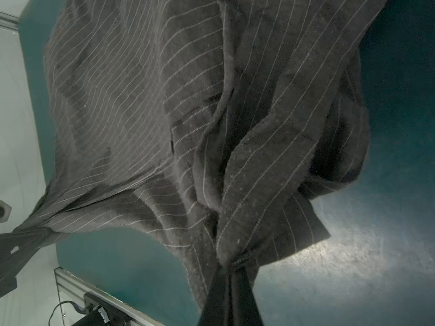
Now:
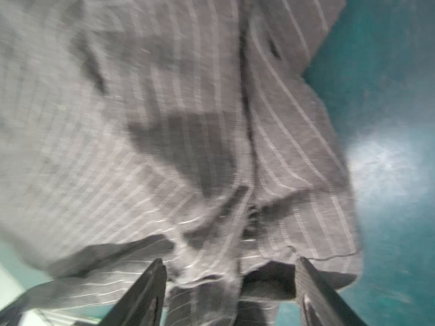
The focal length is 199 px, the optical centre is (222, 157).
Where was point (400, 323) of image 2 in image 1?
out of view
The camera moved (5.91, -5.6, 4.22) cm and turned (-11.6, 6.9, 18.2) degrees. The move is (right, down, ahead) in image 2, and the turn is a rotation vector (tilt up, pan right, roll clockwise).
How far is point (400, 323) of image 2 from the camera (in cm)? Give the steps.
In image 1: out of view, so can't triangulate
Depth by eye ≈ 15.9 cm
